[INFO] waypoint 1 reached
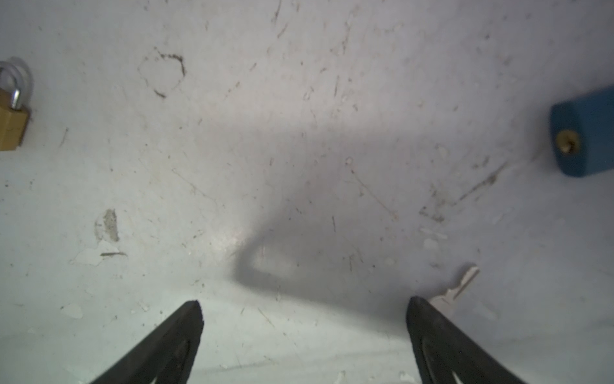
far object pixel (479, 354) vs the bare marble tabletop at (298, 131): The bare marble tabletop at (298, 131).
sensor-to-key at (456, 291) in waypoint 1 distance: 97 mm.
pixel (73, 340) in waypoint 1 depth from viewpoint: 145 mm.
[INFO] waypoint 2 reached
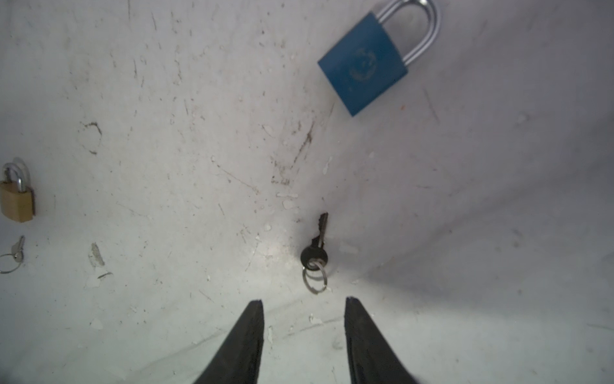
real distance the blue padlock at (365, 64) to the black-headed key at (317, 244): 79 mm.
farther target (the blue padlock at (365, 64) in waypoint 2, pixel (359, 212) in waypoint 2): Pixel (359, 212) in waypoint 2.
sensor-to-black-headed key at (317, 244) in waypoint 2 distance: 113 mm.
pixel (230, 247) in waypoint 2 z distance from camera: 129 mm.
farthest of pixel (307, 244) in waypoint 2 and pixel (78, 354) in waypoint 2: Pixel (78, 354) in waypoint 2.
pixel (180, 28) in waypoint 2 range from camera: 105 mm.
